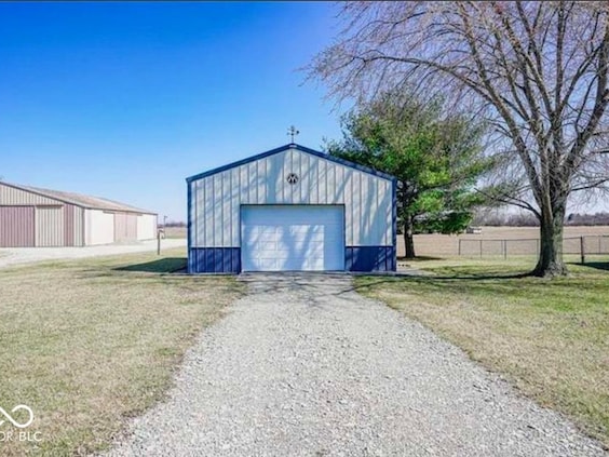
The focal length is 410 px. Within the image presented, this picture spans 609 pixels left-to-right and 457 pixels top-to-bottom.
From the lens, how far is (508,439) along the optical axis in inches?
110

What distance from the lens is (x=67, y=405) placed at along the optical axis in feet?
10.7

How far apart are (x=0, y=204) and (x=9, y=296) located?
23.2 m

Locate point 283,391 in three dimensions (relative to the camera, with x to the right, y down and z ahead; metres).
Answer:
(-0.19, 1.43, 3.61)

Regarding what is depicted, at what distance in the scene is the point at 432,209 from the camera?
17.2m

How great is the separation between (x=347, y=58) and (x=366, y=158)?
7699 millimetres

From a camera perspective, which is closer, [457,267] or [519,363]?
[519,363]

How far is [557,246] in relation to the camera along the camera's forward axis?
1114 centimetres

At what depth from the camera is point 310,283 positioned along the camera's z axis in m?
10.2

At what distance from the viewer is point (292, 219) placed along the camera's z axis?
12.5m

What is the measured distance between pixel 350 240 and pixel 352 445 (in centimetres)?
979

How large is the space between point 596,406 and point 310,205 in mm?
9593

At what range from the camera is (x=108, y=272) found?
12.9 meters

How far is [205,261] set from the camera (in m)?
12.2

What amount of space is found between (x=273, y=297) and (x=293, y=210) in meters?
4.57

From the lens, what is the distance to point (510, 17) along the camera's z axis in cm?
810

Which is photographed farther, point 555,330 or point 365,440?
point 555,330

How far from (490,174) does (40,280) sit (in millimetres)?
12902

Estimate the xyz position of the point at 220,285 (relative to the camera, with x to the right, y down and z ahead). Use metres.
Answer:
(-2.02, 1.38, 9.85)

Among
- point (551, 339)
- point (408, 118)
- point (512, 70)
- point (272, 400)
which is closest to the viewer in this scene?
point (272, 400)

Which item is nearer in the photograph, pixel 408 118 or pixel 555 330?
pixel 555 330

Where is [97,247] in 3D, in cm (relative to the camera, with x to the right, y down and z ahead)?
(-1364, 128, 2694)

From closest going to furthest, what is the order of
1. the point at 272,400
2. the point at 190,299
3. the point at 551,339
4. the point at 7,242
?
the point at 272,400, the point at 551,339, the point at 190,299, the point at 7,242
